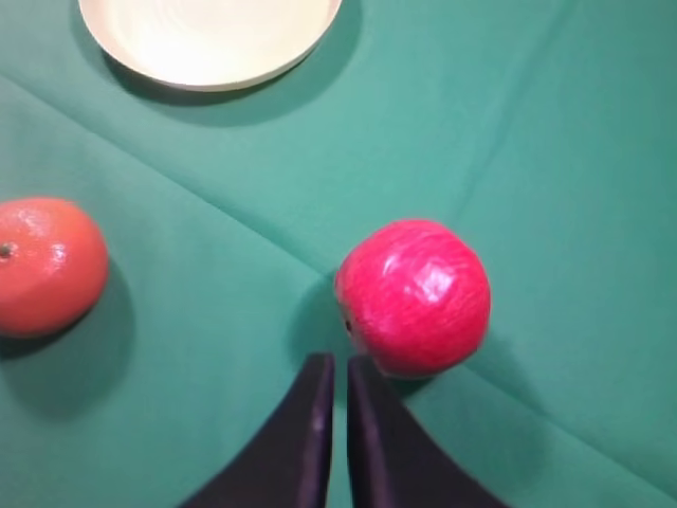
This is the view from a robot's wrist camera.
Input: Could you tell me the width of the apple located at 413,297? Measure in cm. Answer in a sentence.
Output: The estimated width of the apple located at 413,297 is 6.8 cm.
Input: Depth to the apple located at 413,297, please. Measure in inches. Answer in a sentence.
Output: The apple located at 413,297 lies at roughly 8.9 in from the camera.
